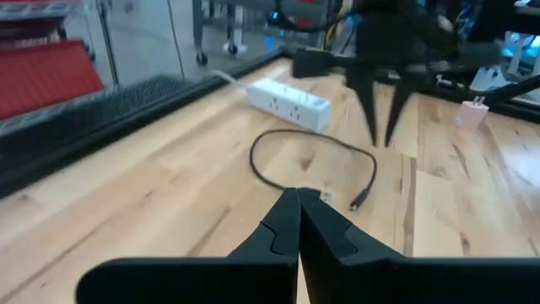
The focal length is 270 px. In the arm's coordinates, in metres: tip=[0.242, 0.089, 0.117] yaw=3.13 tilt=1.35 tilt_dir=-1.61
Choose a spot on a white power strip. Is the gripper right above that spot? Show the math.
White power strip: at (287, 100)
Spot straight below the gripper: below the image
Error right in the image ~ 0.024 m
Error up in the image ~ 0.334 m
Image right, in the arm's axes = (cos(yaw), sin(yaw)) = (cos(3.13), sin(3.13)) = (-1.000, 0.012)
Image up, in the arm's axes = (-sin(yaw), cos(yaw)) = (-0.012, -1.000)
Move = error right * image right + error up * image up = 0.024 * (-1.000, 0.012) + 0.334 * (-0.012, -1.000) = (-0.028, -0.334) m
Target = tip + move = (0.242, 0.089) + (-0.028, -0.334) = (0.214, -0.245) m
Length of the move = sqrt((-0.028)**2 + (-0.334)**2) = 0.335 m
Lined up (within 0.02 m)? 0.335 >= 0.02, so no
